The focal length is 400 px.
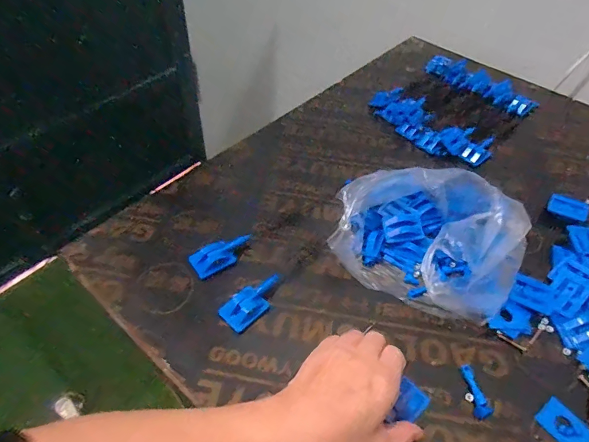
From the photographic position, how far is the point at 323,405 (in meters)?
0.299

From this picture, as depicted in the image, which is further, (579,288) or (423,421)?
(579,288)

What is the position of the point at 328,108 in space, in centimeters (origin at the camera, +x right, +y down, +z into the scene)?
(5.9, -19.3, 68.8)

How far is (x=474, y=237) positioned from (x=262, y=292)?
243mm

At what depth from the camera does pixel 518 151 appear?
2.063 ft

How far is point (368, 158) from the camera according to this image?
23.68 inches

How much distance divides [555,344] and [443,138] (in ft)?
1.073

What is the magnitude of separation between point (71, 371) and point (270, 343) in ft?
0.671

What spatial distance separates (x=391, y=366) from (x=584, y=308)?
0.831 ft

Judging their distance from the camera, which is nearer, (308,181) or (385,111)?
(308,181)

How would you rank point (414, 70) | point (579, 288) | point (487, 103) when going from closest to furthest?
1. point (579, 288)
2. point (487, 103)
3. point (414, 70)

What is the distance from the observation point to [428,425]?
0.356 metres

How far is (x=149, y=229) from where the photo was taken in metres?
0.486

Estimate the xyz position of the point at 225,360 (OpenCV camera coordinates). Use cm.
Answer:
(-6.6, 13.5, 38.6)

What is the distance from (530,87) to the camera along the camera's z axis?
2.505 feet

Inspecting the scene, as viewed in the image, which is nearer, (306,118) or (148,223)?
(148,223)

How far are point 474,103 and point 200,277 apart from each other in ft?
1.829

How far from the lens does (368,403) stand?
299 millimetres

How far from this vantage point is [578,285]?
17.43 inches

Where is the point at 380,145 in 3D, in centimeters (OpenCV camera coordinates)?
(13.4, -11.8, 62.6)

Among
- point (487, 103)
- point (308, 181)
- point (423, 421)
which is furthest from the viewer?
point (487, 103)

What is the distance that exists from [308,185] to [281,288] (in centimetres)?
17.4

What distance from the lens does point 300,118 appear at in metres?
0.662
